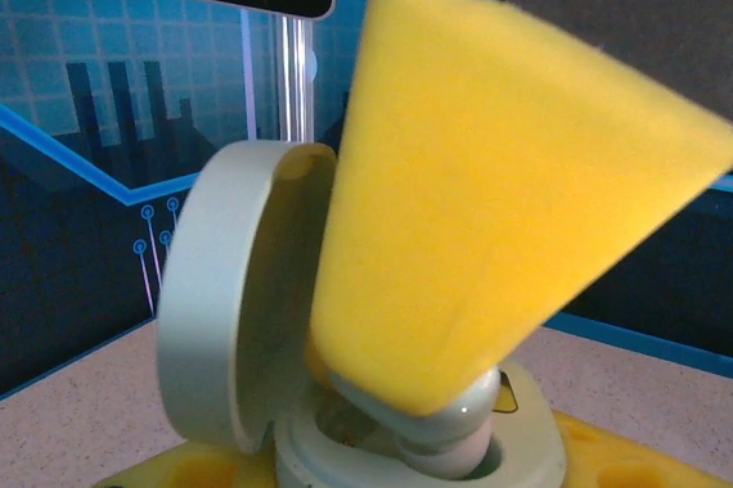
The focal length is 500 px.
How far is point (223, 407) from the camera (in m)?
0.055
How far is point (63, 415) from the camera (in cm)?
46.0
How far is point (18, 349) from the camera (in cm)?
50.5
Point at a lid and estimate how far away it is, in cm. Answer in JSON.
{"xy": [241, 263], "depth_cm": 5.1}
